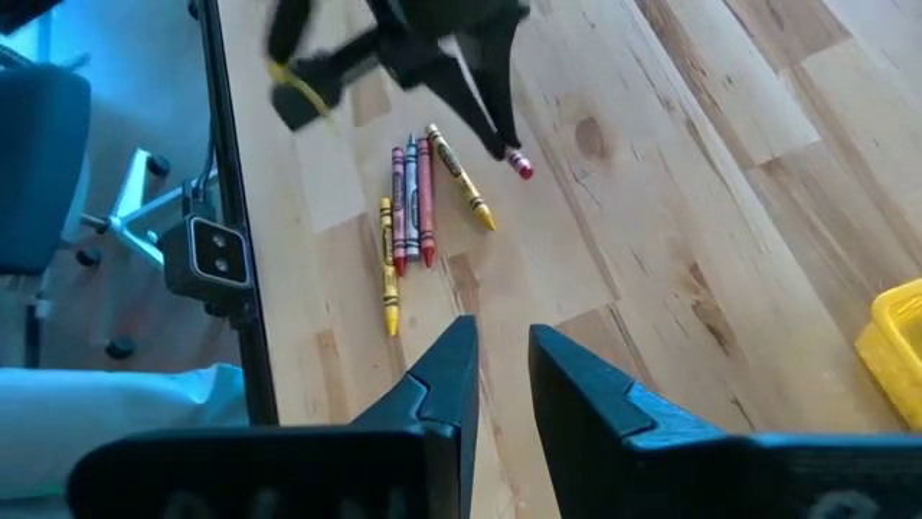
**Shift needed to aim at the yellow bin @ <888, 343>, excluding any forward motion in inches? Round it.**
6 inches right, then 1 inch down

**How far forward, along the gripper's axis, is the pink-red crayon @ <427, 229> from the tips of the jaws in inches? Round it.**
about 8 inches

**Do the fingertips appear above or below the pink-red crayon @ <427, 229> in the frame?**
below

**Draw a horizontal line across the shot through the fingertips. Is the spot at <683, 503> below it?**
yes

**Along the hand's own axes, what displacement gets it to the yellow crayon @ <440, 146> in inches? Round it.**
1 inch left, then 1 inch up, then 9 inches forward

